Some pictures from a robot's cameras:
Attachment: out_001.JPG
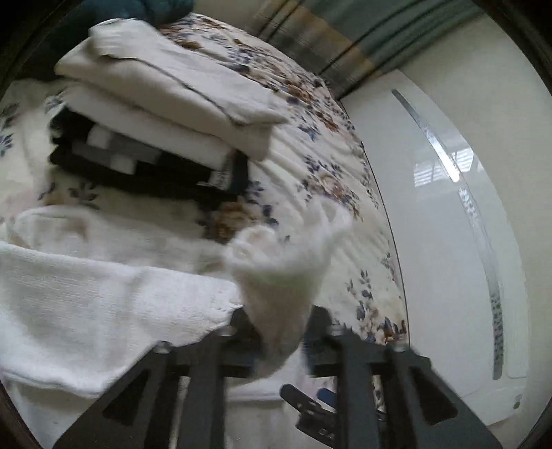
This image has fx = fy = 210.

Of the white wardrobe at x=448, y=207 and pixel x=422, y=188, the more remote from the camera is pixel x=422, y=188.
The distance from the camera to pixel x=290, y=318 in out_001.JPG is 8 centimeters.
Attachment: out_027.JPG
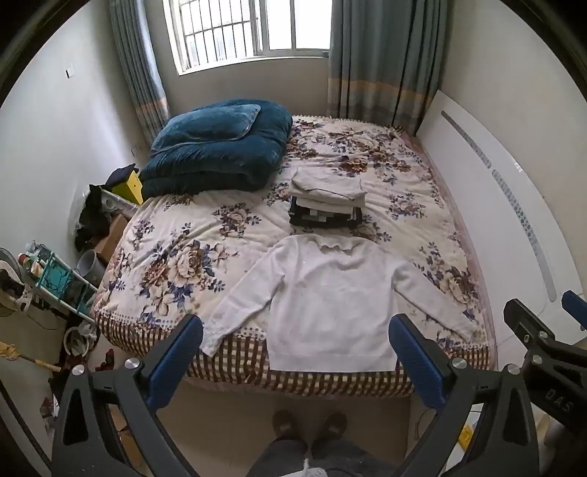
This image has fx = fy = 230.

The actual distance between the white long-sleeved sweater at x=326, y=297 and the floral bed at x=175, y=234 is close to 73 centimeters.
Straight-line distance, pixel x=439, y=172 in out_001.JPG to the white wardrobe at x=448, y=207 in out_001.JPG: 16 centimeters.
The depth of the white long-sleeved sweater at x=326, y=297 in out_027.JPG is 80 centimeters.
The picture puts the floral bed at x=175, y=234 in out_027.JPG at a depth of 95 centimeters.
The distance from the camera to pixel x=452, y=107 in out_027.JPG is 95 centimeters.
